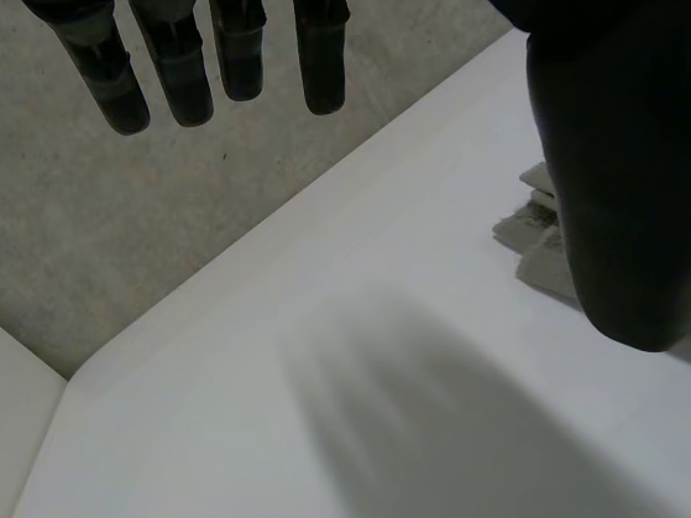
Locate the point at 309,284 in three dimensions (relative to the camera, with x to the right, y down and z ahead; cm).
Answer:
(-3.2, 2.3, 42.4)

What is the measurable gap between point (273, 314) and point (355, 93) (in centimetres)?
36.8

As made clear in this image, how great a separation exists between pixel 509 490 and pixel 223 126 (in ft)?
1.803

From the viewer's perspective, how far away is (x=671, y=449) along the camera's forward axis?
165 mm

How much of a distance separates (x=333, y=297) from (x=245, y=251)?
0.838 feet

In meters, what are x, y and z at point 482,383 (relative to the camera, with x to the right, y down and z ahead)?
(0.065, 0.059, 0.232)

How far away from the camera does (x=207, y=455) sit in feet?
1.026

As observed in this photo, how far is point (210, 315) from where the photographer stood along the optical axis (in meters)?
0.504

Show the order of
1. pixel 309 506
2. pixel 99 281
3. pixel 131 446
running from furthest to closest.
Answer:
pixel 99 281
pixel 131 446
pixel 309 506

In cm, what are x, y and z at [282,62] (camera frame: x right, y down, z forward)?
(-8.1, -25.1, 61.5)

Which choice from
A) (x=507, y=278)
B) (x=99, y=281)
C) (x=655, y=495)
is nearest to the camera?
(x=655, y=495)

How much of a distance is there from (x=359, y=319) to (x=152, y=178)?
401 mm

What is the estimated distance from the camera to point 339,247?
0.450 meters

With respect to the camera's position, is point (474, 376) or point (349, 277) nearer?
point (474, 376)

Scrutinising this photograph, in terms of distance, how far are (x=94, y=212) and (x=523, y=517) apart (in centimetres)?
59.2

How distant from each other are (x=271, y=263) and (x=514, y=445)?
1.189 ft

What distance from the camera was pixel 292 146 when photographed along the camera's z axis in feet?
2.139

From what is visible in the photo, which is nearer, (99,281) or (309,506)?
(309,506)

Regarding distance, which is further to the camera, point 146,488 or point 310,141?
point 310,141

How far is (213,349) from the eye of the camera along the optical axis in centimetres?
43.6

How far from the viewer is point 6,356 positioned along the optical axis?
56.5cm

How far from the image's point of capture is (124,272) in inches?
25.04

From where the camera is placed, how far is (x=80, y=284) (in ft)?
2.047
